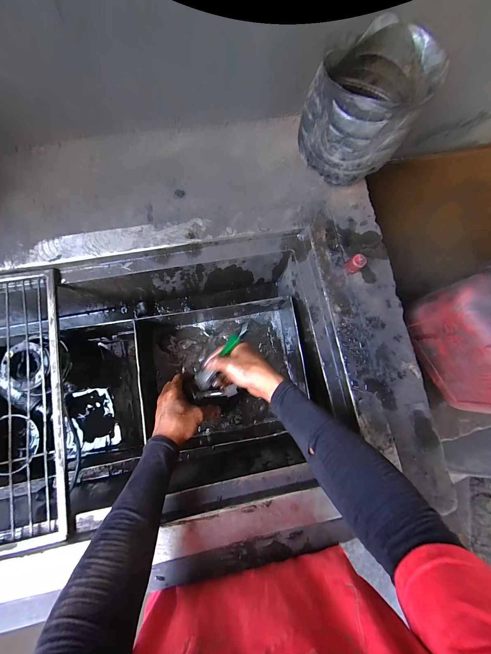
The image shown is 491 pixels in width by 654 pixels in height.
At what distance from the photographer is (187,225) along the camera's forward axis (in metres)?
0.47

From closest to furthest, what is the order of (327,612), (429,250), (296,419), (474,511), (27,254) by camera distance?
(327,612)
(296,419)
(27,254)
(429,250)
(474,511)

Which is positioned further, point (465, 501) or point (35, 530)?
point (465, 501)

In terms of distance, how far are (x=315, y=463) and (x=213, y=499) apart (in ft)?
0.61

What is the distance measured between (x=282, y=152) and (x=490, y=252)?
54.3 cm

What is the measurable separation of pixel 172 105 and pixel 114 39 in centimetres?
11.5

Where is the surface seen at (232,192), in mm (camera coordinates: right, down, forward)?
(-25, -253, 490)

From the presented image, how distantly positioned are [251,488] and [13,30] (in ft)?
2.49

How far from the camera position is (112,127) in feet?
1.58

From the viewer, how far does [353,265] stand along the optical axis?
45.4 cm

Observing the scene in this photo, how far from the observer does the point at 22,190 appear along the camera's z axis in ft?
1.50

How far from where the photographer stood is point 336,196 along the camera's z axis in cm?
50.5

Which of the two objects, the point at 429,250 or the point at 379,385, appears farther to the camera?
the point at 429,250

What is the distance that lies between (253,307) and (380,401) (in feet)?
1.12

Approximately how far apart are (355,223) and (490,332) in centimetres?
27.8

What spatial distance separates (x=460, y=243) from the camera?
64.0cm

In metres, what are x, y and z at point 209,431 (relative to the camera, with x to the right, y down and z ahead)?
(-0.083, 0.238, 0.590)

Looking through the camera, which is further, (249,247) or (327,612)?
(249,247)

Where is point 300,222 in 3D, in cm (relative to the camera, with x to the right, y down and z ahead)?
(10.3, -19.7, 49.5)

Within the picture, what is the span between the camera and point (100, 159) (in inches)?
18.87

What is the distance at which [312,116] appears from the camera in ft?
1.39

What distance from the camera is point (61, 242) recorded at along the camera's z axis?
17.71 inches

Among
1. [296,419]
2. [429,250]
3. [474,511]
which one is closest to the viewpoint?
[296,419]
